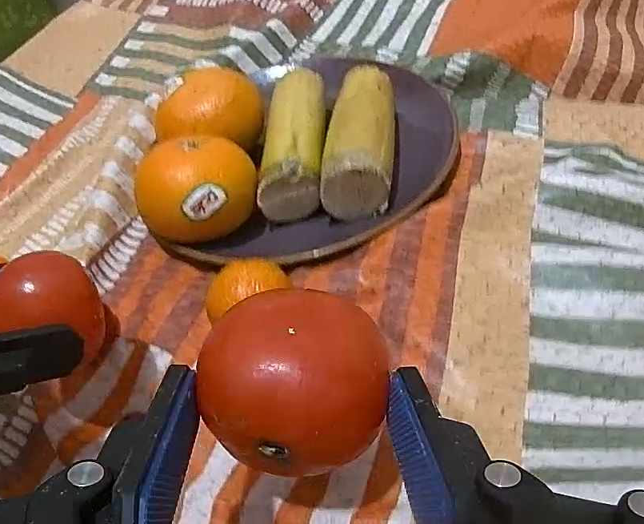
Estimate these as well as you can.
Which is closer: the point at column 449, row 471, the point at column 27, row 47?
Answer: The point at column 449, row 471
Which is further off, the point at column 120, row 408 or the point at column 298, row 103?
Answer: The point at column 298, row 103
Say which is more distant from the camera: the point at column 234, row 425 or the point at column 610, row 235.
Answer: The point at column 610, row 235
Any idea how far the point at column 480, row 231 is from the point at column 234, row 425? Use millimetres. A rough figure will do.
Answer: 158 millimetres
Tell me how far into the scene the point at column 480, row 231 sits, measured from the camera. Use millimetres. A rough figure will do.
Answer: 223 millimetres
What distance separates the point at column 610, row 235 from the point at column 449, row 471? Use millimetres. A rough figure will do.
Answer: 188 millimetres
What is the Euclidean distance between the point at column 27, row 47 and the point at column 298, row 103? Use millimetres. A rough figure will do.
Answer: 342 millimetres
